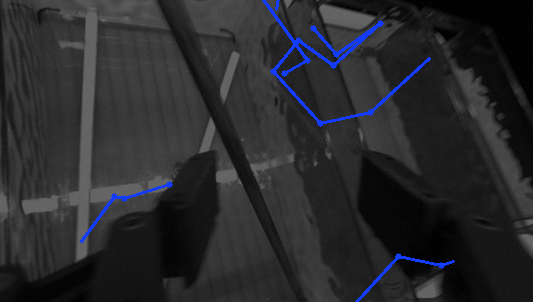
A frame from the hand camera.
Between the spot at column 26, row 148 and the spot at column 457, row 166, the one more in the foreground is the spot at column 26, row 148.
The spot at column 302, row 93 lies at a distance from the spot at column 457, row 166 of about 7.8 in.
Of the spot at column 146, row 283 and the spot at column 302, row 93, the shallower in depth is the spot at column 146, row 283.
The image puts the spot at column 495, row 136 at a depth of 15.1 in.
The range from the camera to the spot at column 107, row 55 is 7.8 in.
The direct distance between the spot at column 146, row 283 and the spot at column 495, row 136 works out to 19.1 in.
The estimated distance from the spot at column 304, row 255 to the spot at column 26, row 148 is 6.9 in.
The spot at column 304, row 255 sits 7.9 in from the camera.
